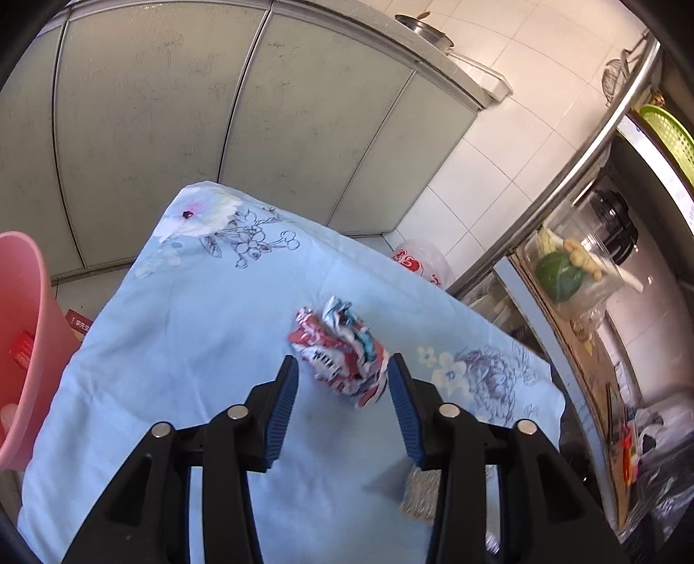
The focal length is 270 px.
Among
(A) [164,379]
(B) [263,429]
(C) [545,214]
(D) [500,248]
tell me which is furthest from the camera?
(D) [500,248]

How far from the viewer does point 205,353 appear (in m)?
0.156

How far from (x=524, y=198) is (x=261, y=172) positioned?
2.581 feet

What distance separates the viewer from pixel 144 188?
43.0cm

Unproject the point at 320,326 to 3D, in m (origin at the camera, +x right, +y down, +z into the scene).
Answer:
(-0.016, 0.021, 0.171)

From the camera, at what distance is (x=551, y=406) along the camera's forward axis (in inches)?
10.50

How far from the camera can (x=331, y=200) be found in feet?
2.634

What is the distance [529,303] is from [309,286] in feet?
1.335

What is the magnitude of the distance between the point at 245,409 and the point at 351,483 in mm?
118

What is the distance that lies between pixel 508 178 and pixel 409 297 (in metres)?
0.761

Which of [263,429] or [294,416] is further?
[294,416]

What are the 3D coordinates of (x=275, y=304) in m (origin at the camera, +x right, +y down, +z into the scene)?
(-0.053, 0.008, 0.200)

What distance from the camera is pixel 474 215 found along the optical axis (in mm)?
847

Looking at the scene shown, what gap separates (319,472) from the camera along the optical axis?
0.469ft

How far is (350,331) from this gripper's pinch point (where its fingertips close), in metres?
0.032

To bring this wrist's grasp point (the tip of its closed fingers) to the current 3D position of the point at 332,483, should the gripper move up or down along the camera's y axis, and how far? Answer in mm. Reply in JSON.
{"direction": "down", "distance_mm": 87}

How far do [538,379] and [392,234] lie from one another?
97.9 centimetres

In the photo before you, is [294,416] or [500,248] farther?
[500,248]

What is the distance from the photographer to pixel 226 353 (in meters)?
0.163

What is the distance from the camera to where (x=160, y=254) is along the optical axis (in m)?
0.171

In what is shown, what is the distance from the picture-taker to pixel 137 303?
14.5 centimetres

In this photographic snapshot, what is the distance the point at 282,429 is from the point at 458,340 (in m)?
0.223

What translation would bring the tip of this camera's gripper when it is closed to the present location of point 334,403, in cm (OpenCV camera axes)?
(-0.8, 4.1, 4.6)

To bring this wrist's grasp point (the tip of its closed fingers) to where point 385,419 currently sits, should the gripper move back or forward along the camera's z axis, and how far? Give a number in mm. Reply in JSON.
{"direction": "forward", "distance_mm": 55}

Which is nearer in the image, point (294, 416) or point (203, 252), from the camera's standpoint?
point (294, 416)

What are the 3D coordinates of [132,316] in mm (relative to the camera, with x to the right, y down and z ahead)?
(-144, 15, 138)

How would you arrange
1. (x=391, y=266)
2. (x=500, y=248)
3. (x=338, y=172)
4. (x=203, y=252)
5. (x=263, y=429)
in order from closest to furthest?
(x=263, y=429), (x=203, y=252), (x=391, y=266), (x=500, y=248), (x=338, y=172)
